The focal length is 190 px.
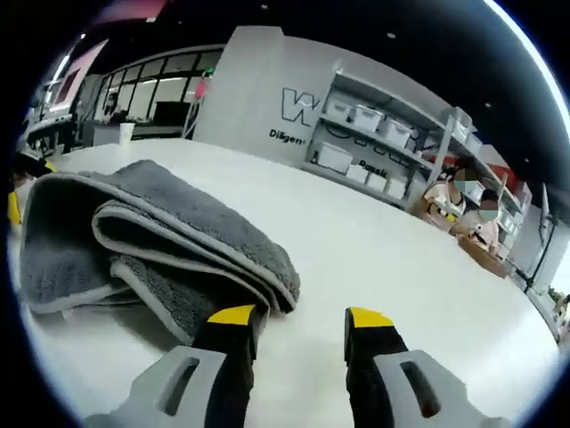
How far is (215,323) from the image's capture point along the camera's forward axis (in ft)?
0.261

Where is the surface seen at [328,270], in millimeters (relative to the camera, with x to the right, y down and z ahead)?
(38, 57, 218)

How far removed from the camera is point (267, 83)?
2074 millimetres

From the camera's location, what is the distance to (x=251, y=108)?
7.267ft

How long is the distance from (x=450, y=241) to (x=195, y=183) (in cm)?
110.1

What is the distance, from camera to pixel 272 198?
39.3cm

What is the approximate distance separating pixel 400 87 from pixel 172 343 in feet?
10.390

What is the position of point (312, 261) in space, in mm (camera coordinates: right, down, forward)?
(20, 47, 224)

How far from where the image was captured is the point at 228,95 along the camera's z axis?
6.867 feet

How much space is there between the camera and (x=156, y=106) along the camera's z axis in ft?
7.950

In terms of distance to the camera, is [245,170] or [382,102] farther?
[382,102]

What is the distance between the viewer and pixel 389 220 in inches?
22.99

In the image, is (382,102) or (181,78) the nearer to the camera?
(382,102)

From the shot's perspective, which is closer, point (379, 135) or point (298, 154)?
point (379, 135)

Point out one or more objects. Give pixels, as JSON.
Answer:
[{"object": "towel", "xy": [152, 236]}]

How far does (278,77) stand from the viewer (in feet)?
6.693

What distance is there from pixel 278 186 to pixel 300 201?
0.309 ft

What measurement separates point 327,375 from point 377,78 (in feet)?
9.942
